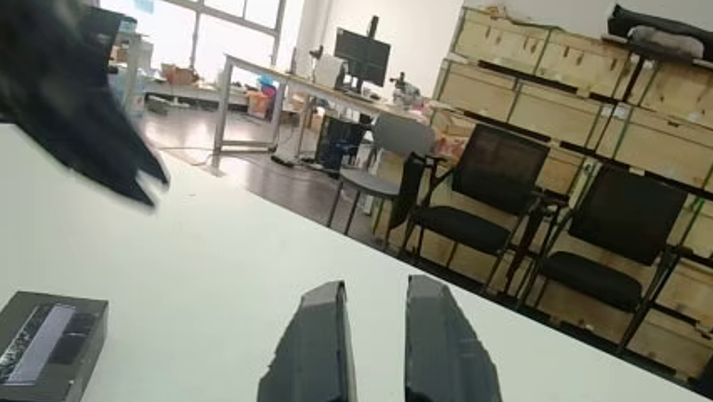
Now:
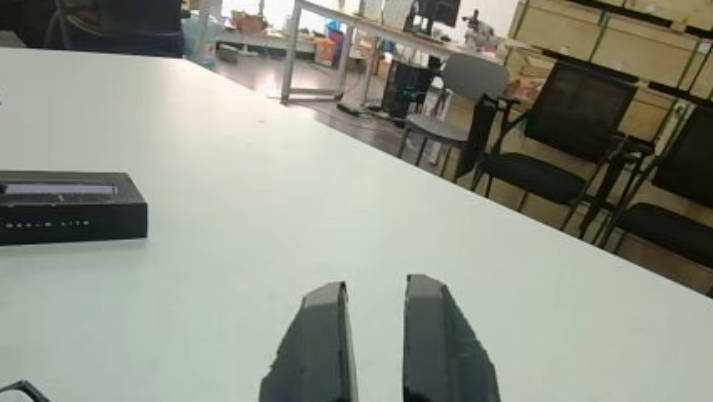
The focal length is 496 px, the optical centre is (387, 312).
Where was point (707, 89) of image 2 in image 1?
[610, 149]
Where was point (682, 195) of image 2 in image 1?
[595, 243]
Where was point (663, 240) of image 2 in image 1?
[582, 285]
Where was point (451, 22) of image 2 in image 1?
[379, 82]
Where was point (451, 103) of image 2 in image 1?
[382, 158]
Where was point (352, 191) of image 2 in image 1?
[284, 268]
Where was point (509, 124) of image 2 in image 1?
[437, 180]
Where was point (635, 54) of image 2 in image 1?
[546, 116]
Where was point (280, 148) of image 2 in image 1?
[211, 223]
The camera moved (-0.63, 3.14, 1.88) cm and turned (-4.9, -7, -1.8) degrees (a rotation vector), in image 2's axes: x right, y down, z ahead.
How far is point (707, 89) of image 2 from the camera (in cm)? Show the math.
Match in image 1: (610, 149)
Lens distortion: small
With the camera's turn undone = (610, 149) rotated by (4.9, 7, 1.8) degrees = (703, 96)
Parallax in y = 96 - 89 = 7 px, too small to triangulate
Estimated depth ~ 247.8 cm
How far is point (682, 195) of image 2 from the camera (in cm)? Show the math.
Match in image 1: (595, 243)
Lens distortion: small
With the camera's turn undone = (595, 243) rotated by (4.9, 7, 1.8) degrees = (678, 201)
Parallax in y = 201 - 195 = 6 px, too small to triangulate
Estimated depth ~ 242.2 cm
